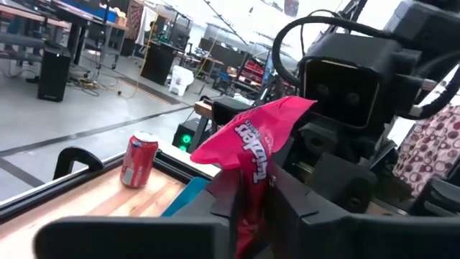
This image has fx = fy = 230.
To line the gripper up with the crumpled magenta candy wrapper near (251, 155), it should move 0.3 cm to the left and 1.8 cm up.
